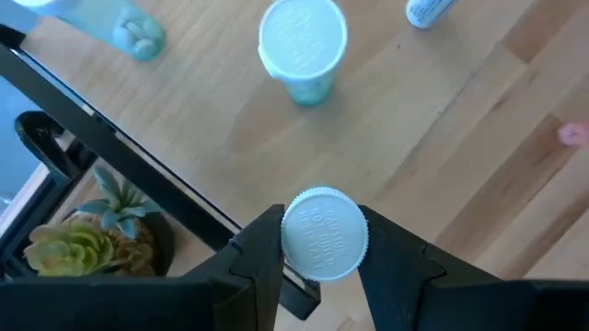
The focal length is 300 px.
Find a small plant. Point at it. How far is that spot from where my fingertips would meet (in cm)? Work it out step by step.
Where the fingertips would meet: pixel (324, 220), depth ≈ 11.0 cm
Small plant: pixel (68, 251), depth ≈ 22.9 cm
Ahead = object depth - fingertip depth = 22.9 - 11.0 = 11.9 cm
Right of the fingertips ≈ -18.7 cm
Down from the fingertips ≈ 4.6 cm
Distance = √(ahead² + right² + down²) = √(11.9² + (-18.7)² + 4.6²) = 22.6 cm
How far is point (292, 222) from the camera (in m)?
0.088
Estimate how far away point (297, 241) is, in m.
0.088
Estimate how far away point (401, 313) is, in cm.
6.8
